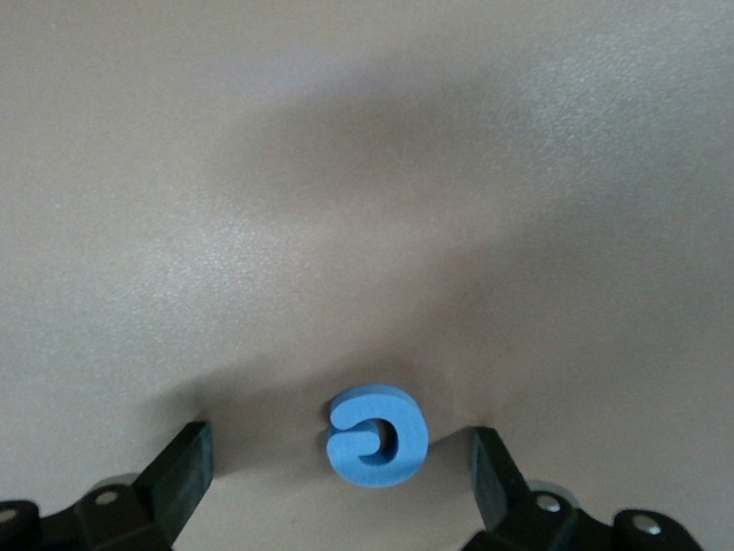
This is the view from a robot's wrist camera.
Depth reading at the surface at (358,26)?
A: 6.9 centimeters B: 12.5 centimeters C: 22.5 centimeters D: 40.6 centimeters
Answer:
B: 12.5 centimeters
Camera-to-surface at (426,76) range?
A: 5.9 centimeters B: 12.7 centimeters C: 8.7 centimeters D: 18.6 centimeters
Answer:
B: 12.7 centimeters
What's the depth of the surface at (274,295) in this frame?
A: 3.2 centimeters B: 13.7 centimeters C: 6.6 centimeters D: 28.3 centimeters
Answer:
B: 13.7 centimeters
